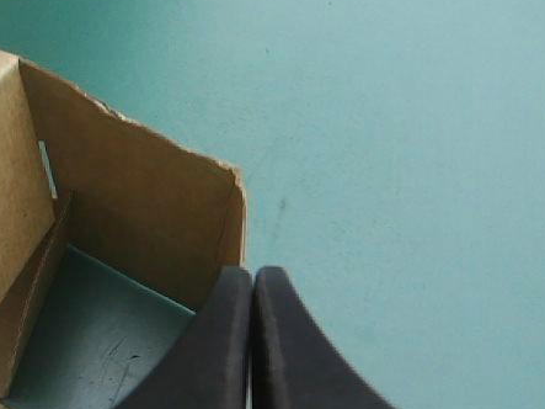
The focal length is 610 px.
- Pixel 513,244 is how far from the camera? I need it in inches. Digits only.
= 18
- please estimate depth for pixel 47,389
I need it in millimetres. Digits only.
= 362
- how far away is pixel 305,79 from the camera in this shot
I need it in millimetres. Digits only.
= 499
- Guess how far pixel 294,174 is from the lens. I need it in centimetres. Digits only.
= 46
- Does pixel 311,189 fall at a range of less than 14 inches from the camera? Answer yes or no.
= no
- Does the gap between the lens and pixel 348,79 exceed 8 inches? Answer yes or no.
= yes
